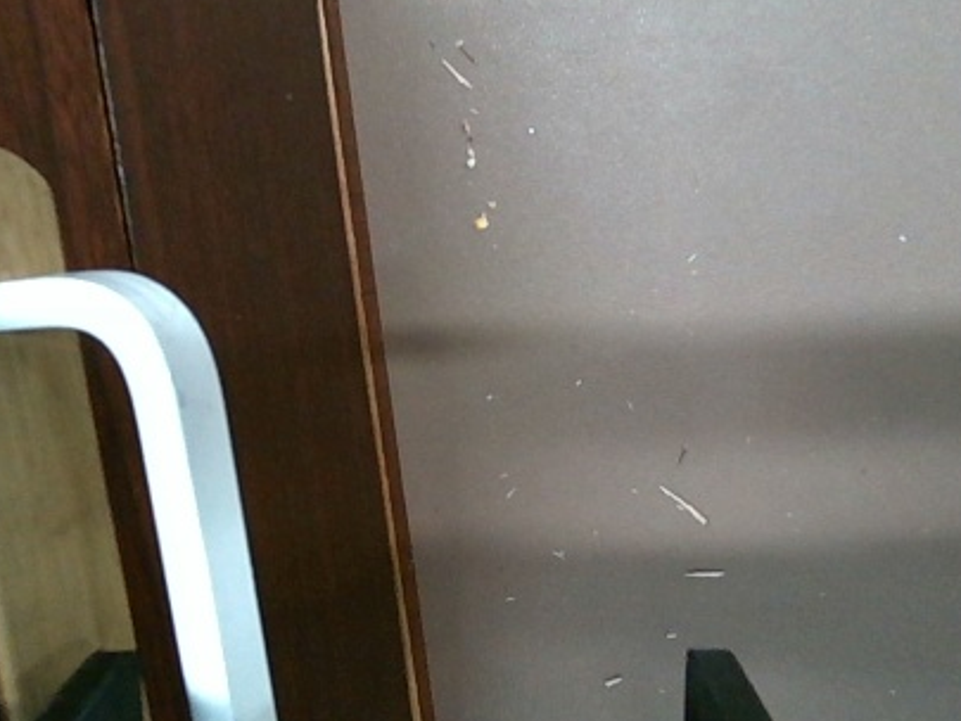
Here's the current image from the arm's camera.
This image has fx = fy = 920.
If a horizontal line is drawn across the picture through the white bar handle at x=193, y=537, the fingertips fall below it.
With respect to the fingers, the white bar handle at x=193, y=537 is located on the left.
